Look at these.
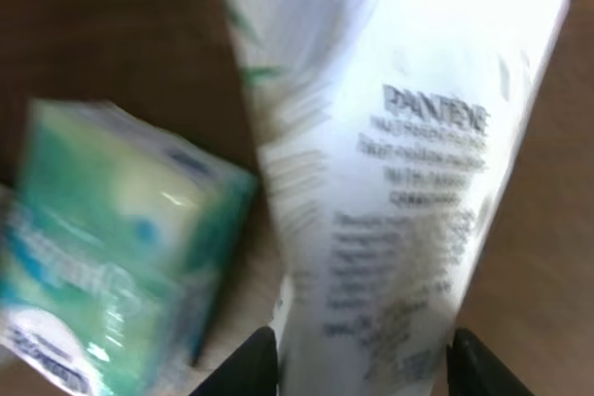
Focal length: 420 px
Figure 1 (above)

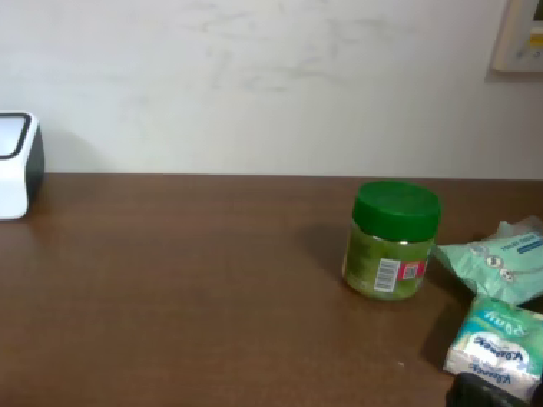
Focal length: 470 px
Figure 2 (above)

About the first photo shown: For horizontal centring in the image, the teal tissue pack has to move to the right.
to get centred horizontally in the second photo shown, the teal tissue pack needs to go left.
